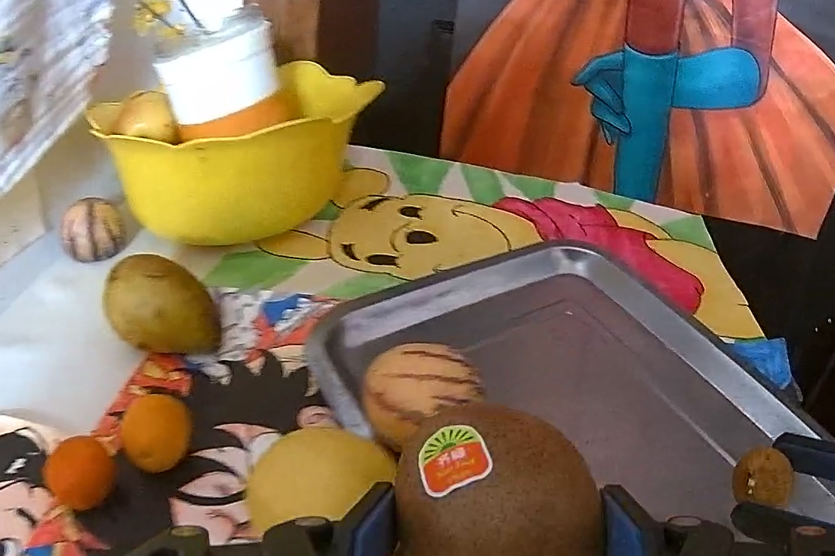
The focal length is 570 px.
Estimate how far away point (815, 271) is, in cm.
83.6
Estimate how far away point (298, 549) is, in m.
0.091
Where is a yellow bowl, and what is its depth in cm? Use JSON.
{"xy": [224, 185], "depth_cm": 31.3}
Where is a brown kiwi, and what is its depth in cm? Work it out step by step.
Pixel: (494, 509)
Edges: (397, 510), (602, 510)
Apparent size = 602 - 397 = 205 px
True size ≈ 5.0 cm
Depth = focal length · true size / apparent size = 570 · 5.0 / 205 = 13.9 cm
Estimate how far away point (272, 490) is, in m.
0.177
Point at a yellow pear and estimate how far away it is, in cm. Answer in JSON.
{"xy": [316, 474], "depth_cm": 17.9}
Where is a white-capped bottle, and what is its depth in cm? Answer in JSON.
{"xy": [224, 69], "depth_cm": 29.8}
